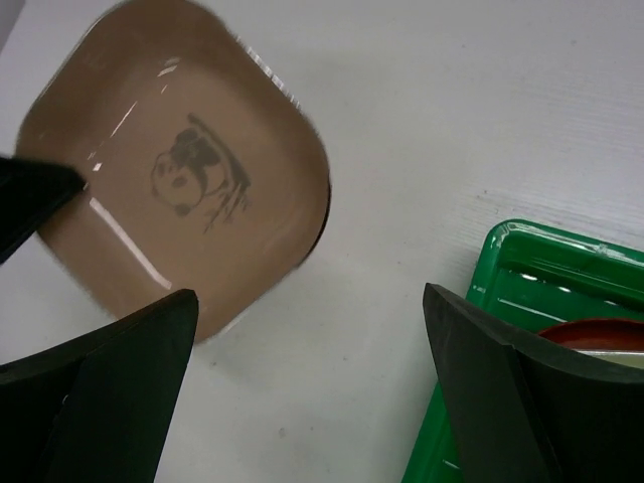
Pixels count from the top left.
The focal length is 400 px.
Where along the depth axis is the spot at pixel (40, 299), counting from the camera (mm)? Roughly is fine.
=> 455 mm
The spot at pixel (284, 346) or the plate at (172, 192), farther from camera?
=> the spot at pixel (284, 346)
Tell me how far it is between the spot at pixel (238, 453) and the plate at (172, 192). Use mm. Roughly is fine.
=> 242 mm
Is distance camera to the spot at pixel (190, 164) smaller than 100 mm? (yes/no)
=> no
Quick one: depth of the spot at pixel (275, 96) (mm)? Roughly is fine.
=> 193 mm
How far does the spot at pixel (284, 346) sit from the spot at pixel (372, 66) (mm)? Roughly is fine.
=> 273 mm
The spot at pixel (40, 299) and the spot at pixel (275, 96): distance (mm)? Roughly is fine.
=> 423 mm
